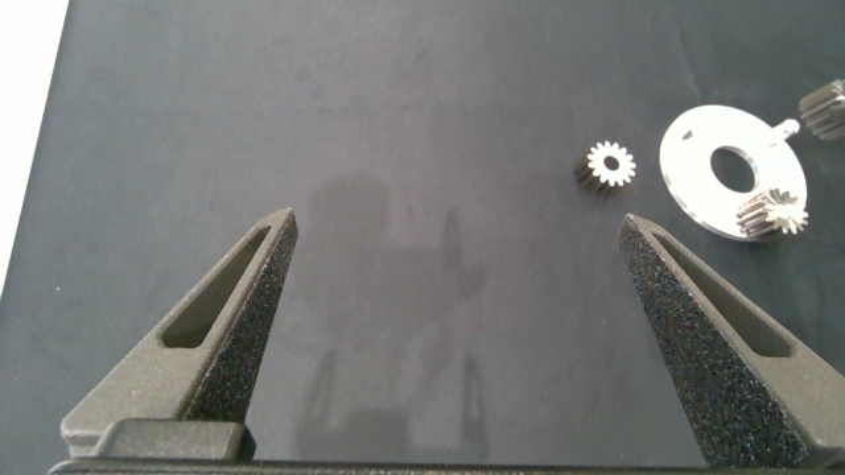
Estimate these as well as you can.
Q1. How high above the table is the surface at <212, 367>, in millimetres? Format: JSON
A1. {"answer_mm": 246}

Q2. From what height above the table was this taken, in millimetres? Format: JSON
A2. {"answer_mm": 326}

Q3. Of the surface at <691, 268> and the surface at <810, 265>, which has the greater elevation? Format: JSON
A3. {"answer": "surface at <691, 268>"}

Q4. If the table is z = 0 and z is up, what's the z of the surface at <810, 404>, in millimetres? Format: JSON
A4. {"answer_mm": 260}

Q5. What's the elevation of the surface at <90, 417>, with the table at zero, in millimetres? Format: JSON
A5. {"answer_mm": 251}

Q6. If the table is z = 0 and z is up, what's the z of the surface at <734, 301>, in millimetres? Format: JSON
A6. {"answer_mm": 246}

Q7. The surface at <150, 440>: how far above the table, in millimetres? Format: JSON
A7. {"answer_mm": 255}

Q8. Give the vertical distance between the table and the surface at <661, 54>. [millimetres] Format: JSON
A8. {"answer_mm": 0}

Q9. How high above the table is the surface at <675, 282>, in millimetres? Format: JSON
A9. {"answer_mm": 239}

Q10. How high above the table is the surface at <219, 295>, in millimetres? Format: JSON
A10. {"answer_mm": 233}

